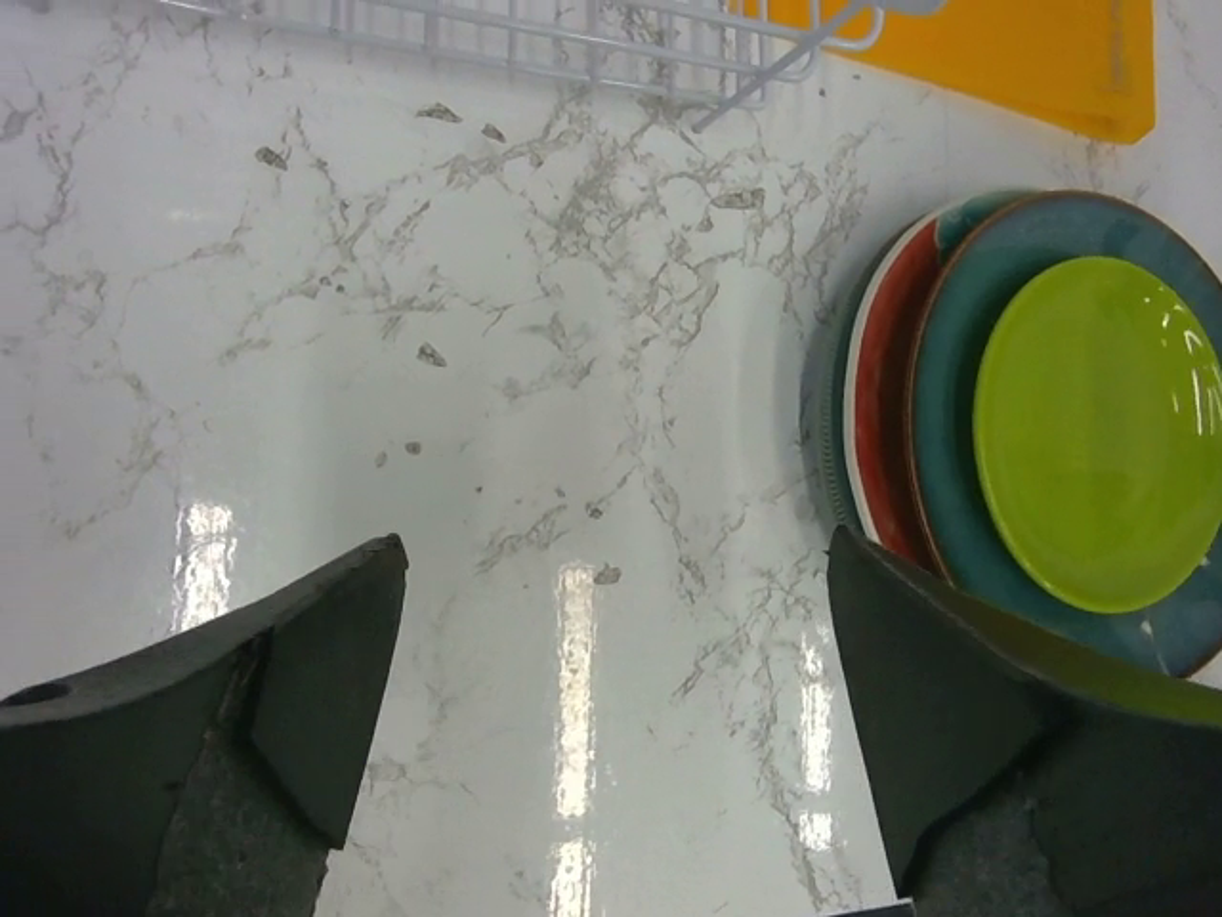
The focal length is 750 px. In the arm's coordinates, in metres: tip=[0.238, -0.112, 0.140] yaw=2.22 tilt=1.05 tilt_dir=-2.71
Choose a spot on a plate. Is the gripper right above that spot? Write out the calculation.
Plate: pixel (1096, 421)
Spot straight below the gripper: (491, 557)
Error right in the image: about 0.255 m
Error up in the image: about 0.058 m
Image right, in the arm's axes = (cos(yaw), sin(yaw)) = (cos(2.22), sin(2.22)) = (-0.605, 0.797)
Image up, in the arm's axes = (-sin(yaw), cos(yaw)) = (-0.797, -0.605)
Move = error right * image right + error up * image up = 0.255 * (-0.605, 0.797) + 0.058 * (-0.797, -0.605) = (-0.201, 0.168) m
New position = tip + move = (0.238, -0.112) + (-0.201, 0.168) = (0.037, 0.056) m
Distance to move = sqrt((-0.201)^2 + 0.168^2) = 0.262 m
Lined up (within 0.02 m)? 0.262 >= 0.02, so no
